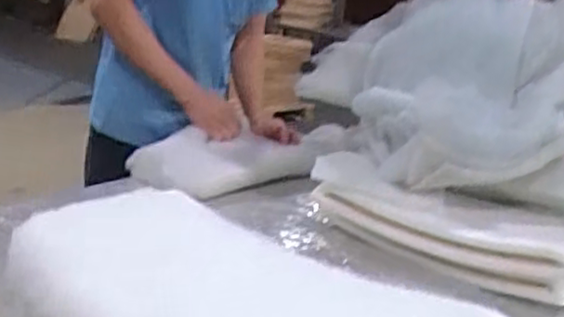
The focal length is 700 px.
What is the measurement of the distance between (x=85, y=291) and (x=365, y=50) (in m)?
0.881

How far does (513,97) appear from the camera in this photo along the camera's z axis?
1.125 meters

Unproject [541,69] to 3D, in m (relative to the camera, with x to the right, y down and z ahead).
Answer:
(0.420, -0.145, 1.133)

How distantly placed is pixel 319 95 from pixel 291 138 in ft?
0.446

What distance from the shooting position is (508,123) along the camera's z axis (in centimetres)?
110.3

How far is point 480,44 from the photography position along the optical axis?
1206 mm

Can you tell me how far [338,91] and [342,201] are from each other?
0.963 feet

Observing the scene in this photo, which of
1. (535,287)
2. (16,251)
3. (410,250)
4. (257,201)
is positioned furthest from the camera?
(257,201)

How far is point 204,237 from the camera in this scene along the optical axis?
689 millimetres

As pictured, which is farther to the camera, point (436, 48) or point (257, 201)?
point (257, 201)

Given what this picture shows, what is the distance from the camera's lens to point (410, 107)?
114.7 cm

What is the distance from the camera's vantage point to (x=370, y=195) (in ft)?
4.091

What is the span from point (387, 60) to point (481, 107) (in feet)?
0.887

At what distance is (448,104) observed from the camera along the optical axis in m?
1.132

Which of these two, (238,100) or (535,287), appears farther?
(238,100)

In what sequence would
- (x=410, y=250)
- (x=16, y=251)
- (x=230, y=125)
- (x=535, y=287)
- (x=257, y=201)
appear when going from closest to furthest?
(x=16, y=251) → (x=535, y=287) → (x=410, y=250) → (x=257, y=201) → (x=230, y=125)

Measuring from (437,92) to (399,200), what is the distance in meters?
0.200

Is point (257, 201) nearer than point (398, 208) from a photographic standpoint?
No

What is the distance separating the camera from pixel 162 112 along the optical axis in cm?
161.6

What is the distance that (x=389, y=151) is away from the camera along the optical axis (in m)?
1.233

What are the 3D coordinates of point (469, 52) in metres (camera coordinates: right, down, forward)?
(0.323, -0.182, 1.205)

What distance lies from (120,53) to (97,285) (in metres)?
1.007

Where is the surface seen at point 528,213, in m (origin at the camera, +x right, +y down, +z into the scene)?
(0.406, 0.090, 1.152)
